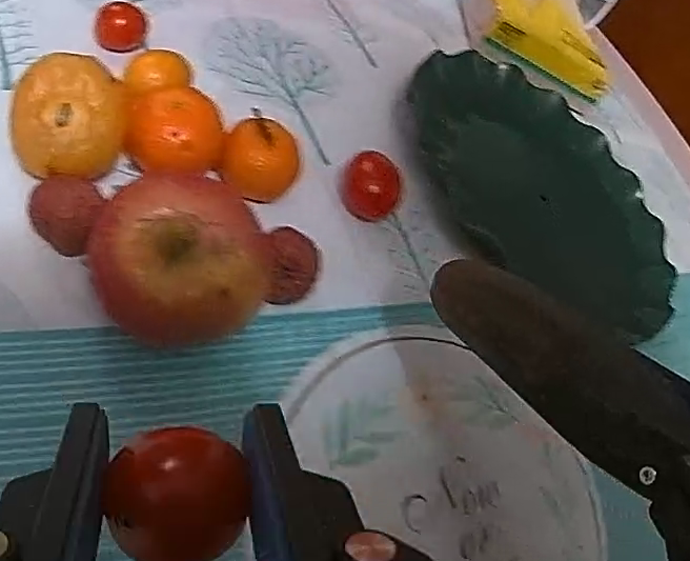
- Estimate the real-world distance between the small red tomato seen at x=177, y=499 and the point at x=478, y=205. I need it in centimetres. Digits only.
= 31.7
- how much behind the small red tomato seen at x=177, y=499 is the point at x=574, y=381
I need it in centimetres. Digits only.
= 7.8
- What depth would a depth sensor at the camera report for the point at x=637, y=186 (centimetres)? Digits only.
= 49.1
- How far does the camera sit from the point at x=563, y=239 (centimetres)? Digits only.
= 42.1
